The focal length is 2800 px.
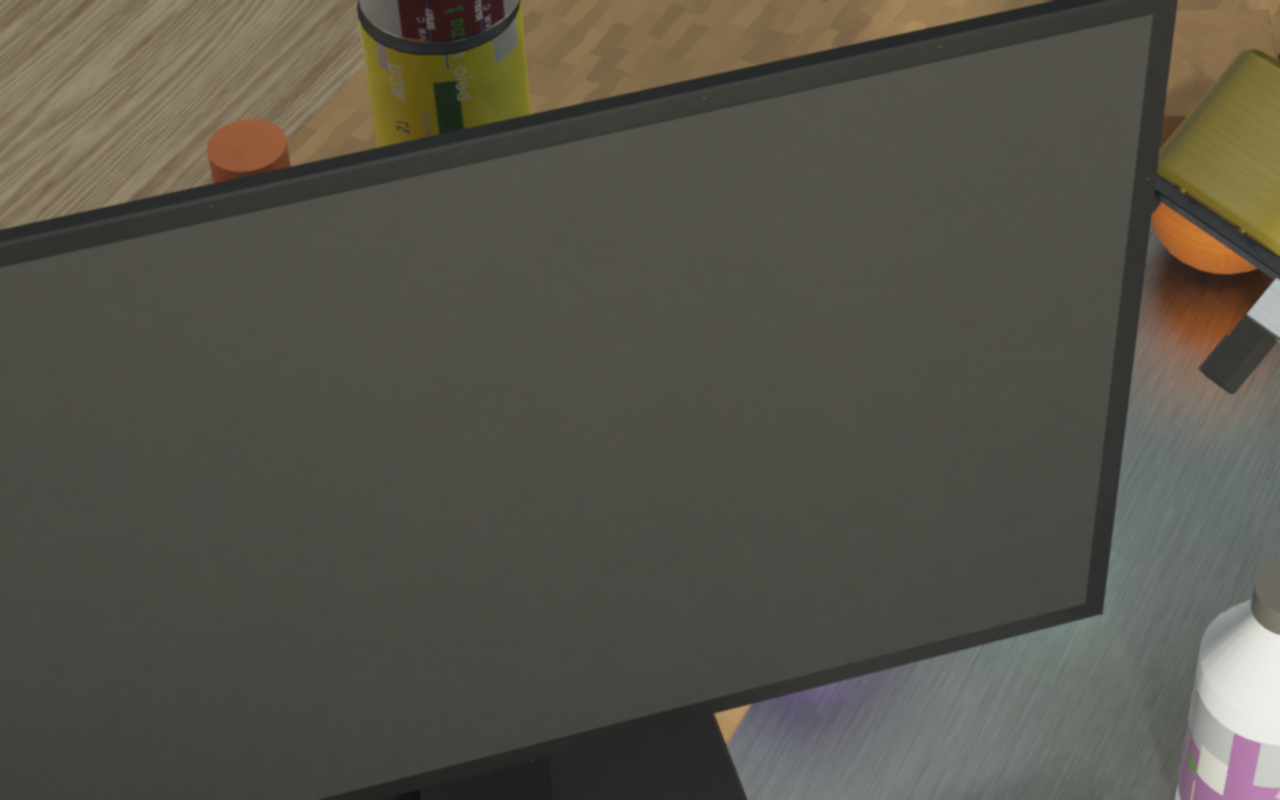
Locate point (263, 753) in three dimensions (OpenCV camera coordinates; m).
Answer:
(-0.147, 0.138, 1.090)

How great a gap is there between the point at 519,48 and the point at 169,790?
327 mm

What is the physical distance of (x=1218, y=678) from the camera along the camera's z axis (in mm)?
1113

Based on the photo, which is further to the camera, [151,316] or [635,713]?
[635,713]

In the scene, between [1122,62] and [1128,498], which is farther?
[1128,498]

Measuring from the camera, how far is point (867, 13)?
1.586 m

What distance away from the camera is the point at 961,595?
114.6 centimetres

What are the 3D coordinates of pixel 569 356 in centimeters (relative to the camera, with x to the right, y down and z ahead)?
(-2.5, -1.5, 98.5)

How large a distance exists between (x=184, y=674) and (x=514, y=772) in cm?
17.4

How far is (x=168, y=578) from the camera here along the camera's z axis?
1.006 m

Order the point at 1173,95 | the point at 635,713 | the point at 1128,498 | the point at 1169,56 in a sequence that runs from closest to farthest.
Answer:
the point at 1169,56 < the point at 635,713 < the point at 1128,498 < the point at 1173,95

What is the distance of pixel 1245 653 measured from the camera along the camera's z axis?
1.103m

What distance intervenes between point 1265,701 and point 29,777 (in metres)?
0.480

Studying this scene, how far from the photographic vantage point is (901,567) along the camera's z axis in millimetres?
1122

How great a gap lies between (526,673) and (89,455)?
0.225 metres

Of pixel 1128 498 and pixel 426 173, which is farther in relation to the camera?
pixel 1128 498

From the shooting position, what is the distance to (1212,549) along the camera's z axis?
1.300 metres

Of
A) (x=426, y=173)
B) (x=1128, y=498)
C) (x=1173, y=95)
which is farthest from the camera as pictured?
(x=1173, y=95)

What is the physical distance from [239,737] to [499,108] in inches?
10.76

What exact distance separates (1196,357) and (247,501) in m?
0.577

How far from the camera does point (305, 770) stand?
3.625ft

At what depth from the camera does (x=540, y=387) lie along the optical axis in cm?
99.1

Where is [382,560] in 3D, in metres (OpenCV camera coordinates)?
(-0.095, 0.059, 1.032)
